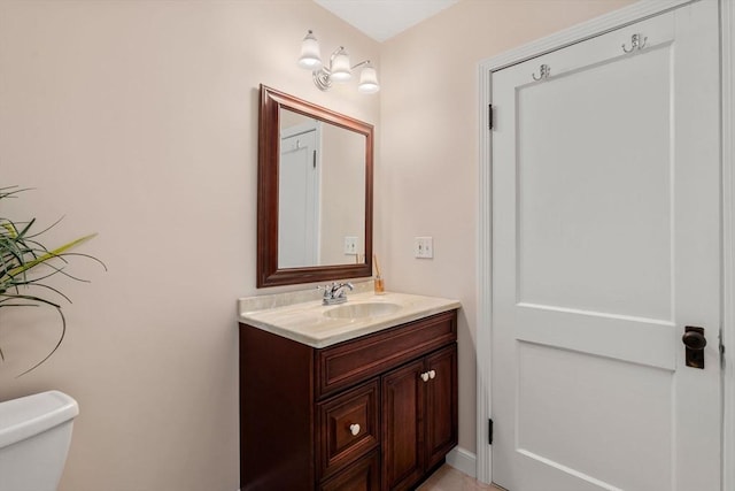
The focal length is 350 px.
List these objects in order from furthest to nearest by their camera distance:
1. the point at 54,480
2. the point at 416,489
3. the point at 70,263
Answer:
1. the point at 416,489
2. the point at 70,263
3. the point at 54,480

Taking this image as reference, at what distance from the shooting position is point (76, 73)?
117cm

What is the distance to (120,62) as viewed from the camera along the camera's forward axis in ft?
4.13

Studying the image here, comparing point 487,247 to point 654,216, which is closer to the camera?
point 654,216

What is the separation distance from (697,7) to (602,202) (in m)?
0.72

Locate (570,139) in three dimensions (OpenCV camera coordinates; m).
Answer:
(0.87, -0.45, 1.51)

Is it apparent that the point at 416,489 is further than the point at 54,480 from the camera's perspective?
Yes

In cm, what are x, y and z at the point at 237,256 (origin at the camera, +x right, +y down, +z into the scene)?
(-58, 5, 158)

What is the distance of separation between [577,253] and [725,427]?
73 centimetres

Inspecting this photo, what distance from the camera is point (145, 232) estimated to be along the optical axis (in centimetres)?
132

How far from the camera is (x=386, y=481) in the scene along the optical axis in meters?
1.45

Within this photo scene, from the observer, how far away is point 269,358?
1.41m

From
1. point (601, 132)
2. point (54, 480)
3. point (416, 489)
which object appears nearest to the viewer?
point (54, 480)

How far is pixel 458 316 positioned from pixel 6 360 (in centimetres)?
178

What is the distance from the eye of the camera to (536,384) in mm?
1621

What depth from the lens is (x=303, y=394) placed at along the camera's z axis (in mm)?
1238

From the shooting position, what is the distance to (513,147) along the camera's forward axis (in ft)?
5.46

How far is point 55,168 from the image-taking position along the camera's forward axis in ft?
3.72

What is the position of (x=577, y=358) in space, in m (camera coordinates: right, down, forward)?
(0.89, 0.48, 1.51)

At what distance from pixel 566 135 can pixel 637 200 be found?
15.2 inches

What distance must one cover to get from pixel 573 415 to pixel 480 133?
135cm

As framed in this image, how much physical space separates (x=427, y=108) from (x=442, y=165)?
352mm
